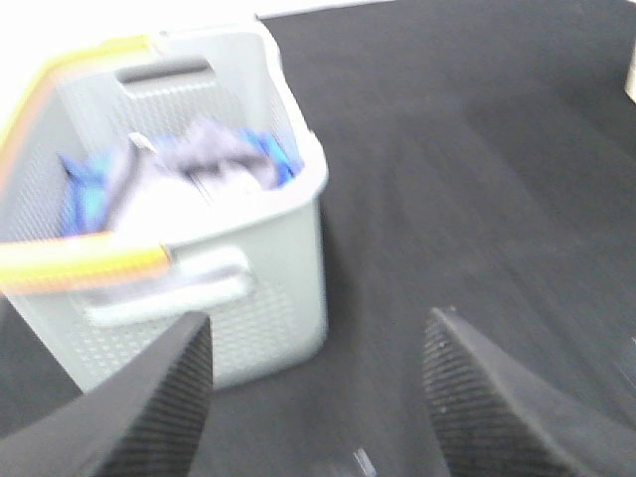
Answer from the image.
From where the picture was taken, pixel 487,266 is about 0.522 m away.
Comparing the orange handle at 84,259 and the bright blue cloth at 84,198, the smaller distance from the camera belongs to the orange handle.
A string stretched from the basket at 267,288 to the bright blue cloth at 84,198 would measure 0.277 m.
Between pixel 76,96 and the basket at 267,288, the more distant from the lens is pixel 76,96.
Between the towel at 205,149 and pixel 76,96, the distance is 0.194 m.
